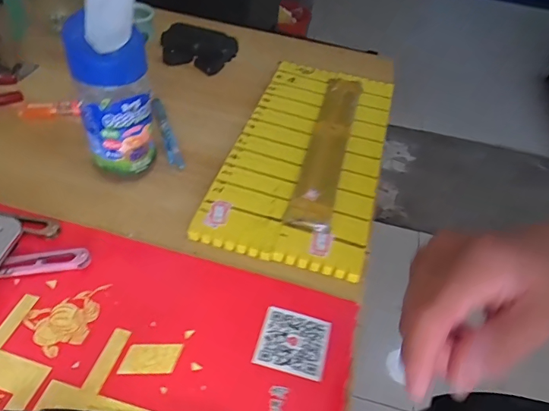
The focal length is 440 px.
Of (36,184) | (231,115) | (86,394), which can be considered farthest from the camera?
(231,115)

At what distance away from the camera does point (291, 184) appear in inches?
17.94

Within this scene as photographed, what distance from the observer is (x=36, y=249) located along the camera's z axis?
38.2cm

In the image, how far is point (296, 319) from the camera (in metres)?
0.355

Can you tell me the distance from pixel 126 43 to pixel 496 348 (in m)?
0.348

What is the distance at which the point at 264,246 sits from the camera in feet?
1.317

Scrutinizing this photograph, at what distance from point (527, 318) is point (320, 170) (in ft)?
0.890

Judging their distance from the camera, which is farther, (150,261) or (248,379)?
(150,261)

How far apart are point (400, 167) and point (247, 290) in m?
1.249

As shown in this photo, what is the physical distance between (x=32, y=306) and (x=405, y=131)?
58.40 inches

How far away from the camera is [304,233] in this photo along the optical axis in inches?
16.15

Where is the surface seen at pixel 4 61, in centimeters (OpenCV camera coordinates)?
(-34.9, -18.7, 57.3)

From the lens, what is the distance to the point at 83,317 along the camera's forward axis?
1.112 feet

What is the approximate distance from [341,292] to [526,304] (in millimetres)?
172

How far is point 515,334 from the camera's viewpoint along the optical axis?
0.744 feet

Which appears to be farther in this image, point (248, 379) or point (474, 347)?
point (248, 379)

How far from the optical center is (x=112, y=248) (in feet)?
1.276

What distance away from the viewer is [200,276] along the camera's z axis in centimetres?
38.0

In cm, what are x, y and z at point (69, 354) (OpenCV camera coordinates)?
(-14.9, 10.9, 31.8)

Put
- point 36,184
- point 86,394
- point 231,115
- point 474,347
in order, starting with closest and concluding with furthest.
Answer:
point 474,347, point 86,394, point 36,184, point 231,115

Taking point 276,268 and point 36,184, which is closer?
point 276,268

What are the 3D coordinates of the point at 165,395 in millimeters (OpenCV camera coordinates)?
(-76, 133, 304)

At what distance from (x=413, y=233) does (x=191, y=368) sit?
3.741 ft
